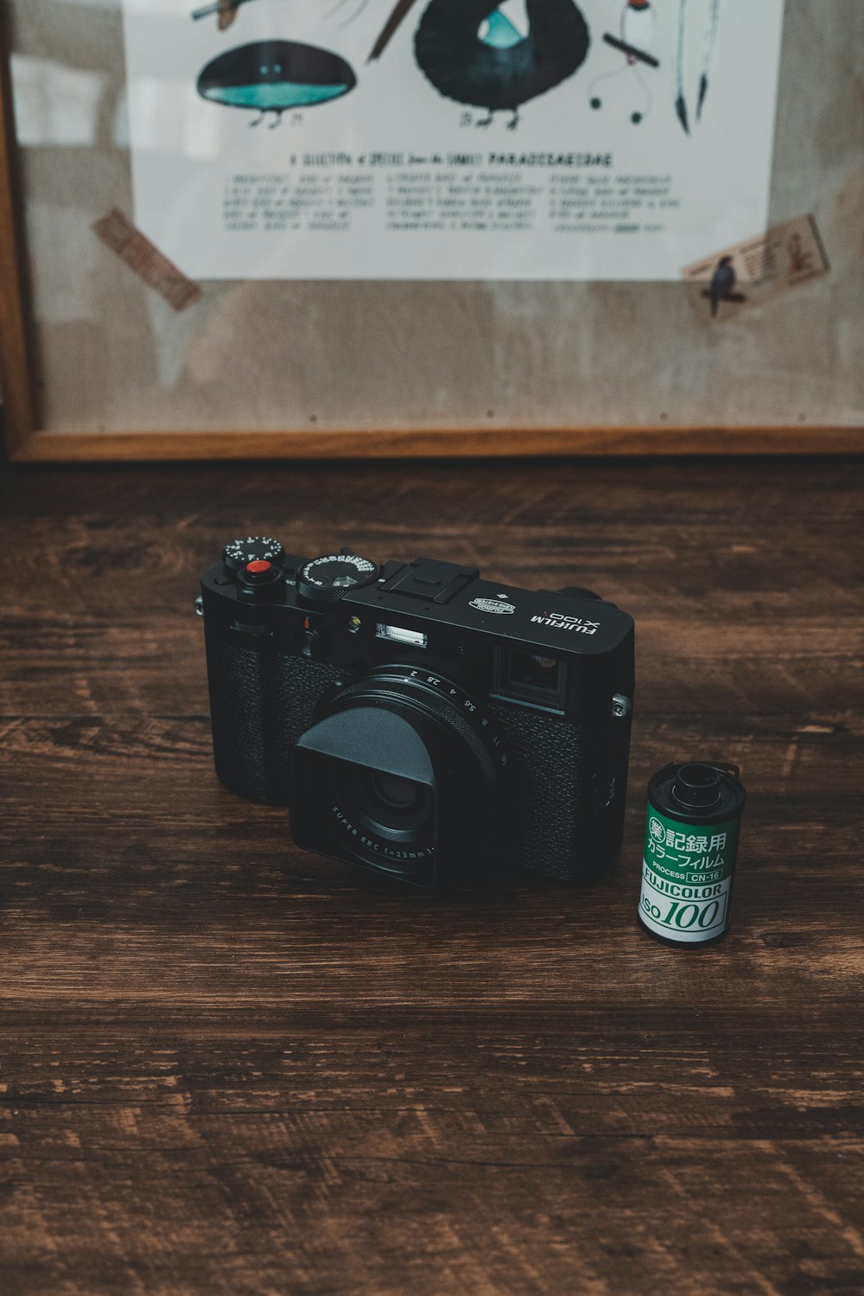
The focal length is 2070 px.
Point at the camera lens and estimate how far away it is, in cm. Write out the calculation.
Position in the image: (412, 782)
Edge pixels: (321, 709), (495, 857)
Size in pixels = √((495 - 321)² + (857 - 709)²) = 228 px
Real size ≈ 5.9 cm
Distance from the camera = focal length · real size / size in pixels = 2070 · 5.9 / 228 = 53.6 cm
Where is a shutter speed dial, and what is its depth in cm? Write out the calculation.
Position in the image: (333, 577)
Edge pixels: (297, 589), (376, 564)
Size in pixels = √((376 - 297)² + (589 - 564)²) = 83 px
Real size ≈ 2.3 cm
Distance from the camera = focal length · real size / size in pixels = 2070 · 2.3 / 83 = 57.4 cm
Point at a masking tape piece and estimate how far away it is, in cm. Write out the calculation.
Position in the image: (147, 259)
Edge pixels: (101, 220), (192, 303)
Size in pixels = √((192 - 101)² + (303 - 220)²) = 123 px
Real size ≈ 4.9 cm
Distance from the camera = focal length · real size / size in pixels = 2070 · 4.9 / 123 = 82.5 cm
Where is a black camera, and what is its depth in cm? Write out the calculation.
Position in the image: (422, 711)
Edge pixels: (205, 634), (625, 782)
Size in pixels = √((625 - 205)² + (782 - 634)²) = 445 px
Real size ≈ 11.8 cm
Distance from the camera = focal length · real size / size in pixels = 2070 · 11.8 / 445 = 54.9 cm
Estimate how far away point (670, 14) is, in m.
0.79
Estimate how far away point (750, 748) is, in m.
0.63
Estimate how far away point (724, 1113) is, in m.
0.49
